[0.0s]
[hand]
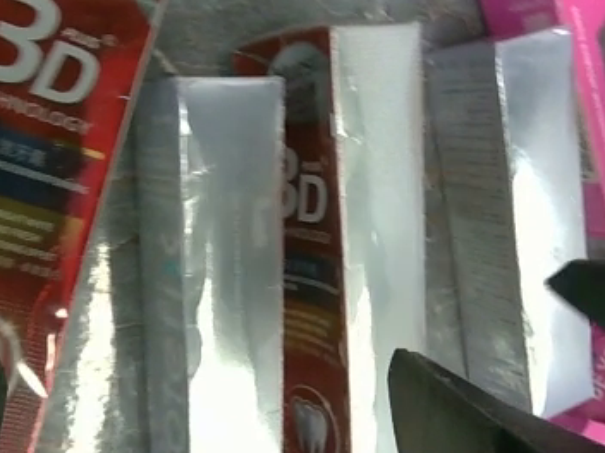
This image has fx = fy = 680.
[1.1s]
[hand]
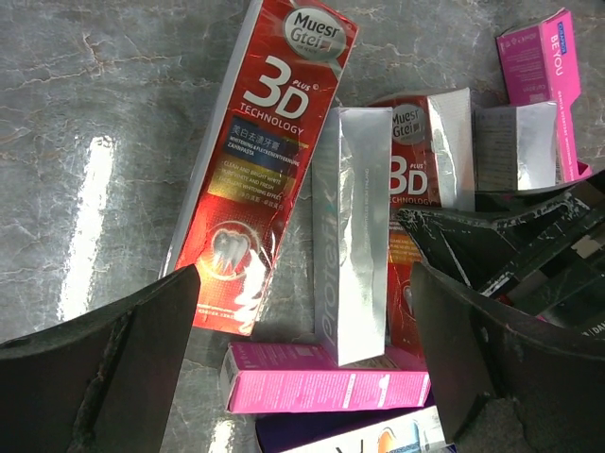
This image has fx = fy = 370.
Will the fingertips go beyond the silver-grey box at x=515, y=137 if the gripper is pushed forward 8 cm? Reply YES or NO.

NO

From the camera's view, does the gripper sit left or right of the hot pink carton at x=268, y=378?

right

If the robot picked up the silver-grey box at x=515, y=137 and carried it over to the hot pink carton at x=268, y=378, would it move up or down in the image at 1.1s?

down

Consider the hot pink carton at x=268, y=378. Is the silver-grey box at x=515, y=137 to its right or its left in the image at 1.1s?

right

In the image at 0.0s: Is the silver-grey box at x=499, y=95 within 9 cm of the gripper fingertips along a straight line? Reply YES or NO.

NO

